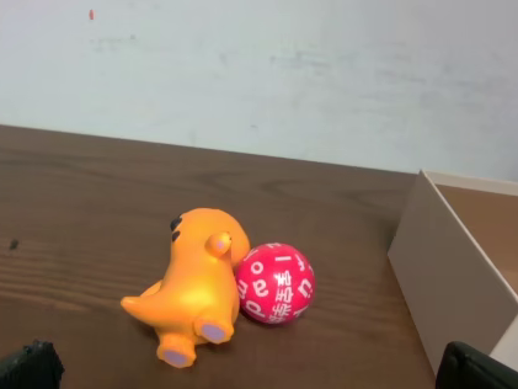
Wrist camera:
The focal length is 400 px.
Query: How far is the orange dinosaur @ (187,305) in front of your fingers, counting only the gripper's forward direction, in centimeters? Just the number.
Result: 13.4
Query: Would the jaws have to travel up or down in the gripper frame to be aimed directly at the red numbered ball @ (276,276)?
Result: down
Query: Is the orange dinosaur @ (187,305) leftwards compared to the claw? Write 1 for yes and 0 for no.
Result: 1
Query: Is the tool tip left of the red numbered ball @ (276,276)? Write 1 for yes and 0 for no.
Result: 1
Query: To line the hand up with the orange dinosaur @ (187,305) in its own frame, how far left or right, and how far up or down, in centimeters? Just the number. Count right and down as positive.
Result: [-3.4, 8.6]
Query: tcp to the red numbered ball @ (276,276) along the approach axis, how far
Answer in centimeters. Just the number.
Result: 17.4
